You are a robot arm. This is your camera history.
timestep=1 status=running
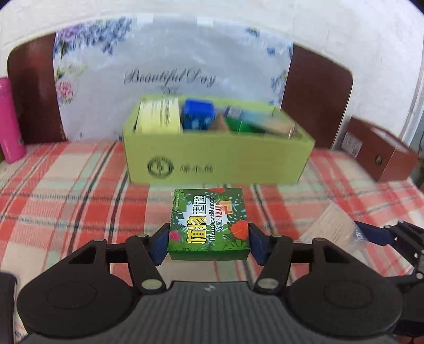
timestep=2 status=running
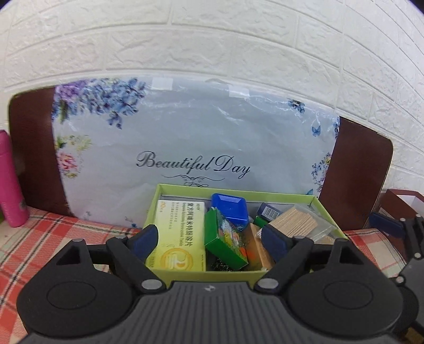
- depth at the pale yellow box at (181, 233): 21.8 centimetres
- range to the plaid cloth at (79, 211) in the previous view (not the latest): 21.0 centimetres
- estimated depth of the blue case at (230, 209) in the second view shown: 26.7 centimetres
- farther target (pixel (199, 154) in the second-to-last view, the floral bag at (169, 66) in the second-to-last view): the floral bag at (169, 66) in the second-to-last view
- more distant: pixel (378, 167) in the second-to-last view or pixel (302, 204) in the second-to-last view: pixel (378, 167) in the second-to-last view
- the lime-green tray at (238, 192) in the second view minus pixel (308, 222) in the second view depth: 7.4 centimetres
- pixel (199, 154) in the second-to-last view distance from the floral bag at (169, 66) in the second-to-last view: 18.4 centimetres
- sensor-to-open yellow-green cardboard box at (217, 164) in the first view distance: 26.0 centimetres
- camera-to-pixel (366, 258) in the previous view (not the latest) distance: 20.4 centimetres
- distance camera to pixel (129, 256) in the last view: 7.6 centimetres
